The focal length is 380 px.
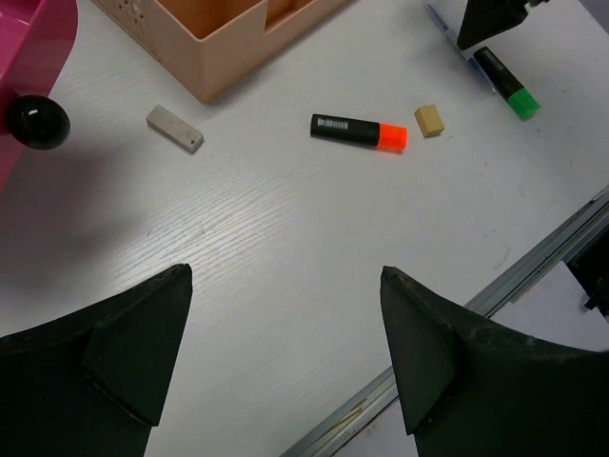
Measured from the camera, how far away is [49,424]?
0.068m

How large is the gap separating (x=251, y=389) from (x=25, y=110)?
0.849 ft

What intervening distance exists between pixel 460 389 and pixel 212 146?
34.4cm

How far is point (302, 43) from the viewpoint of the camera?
0.432m

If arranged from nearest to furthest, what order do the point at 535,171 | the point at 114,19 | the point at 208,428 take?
the point at 208,428 → the point at 114,19 → the point at 535,171

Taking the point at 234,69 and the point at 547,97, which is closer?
the point at 234,69

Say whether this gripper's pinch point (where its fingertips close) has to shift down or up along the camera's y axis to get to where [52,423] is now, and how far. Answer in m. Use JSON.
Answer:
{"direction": "down", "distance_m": 0.019}

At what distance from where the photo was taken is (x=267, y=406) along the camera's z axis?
1.050 ft

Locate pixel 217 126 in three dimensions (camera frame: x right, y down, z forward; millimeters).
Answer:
(-82, -108, 382)

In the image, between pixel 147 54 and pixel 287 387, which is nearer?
pixel 287 387

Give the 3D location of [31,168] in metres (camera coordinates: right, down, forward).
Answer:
(-0.241, -0.058, 0.335)

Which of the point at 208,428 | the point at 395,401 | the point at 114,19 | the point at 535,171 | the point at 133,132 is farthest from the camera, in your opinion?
the point at 535,171

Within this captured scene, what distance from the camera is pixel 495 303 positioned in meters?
0.388

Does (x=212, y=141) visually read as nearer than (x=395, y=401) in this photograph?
No

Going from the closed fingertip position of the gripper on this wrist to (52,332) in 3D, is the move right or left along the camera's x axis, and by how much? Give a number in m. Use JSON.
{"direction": "left", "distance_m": 0.047}

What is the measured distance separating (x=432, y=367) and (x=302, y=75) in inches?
15.38

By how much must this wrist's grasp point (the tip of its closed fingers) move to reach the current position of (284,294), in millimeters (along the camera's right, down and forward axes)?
(-7, 41, 199)

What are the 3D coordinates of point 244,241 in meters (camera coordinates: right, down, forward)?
(-0.050, 0.009, 0.355)

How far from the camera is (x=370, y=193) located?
395mm

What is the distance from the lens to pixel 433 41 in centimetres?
47.3

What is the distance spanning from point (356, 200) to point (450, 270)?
12.3 cm

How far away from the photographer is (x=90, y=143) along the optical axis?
1.153 feet

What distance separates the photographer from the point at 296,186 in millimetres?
381

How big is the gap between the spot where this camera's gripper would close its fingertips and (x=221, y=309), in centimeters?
20.2

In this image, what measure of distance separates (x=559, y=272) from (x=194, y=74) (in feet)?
1.427

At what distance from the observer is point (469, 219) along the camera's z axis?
16.14 inches

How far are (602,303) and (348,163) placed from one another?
318mm
